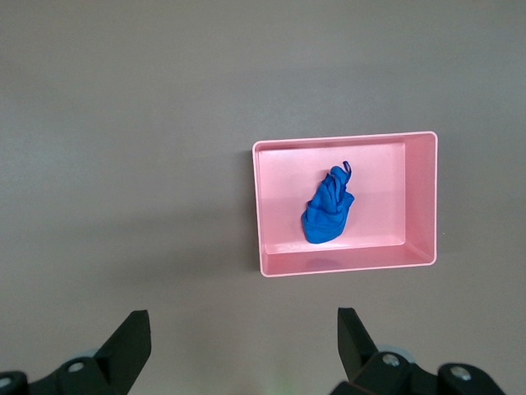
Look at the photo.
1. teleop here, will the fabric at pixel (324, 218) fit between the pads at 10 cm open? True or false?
true
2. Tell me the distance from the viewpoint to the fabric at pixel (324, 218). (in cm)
63.3
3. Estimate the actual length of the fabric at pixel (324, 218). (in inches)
6.8
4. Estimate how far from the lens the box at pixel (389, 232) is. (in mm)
664
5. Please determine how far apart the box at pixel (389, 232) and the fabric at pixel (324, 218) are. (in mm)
151
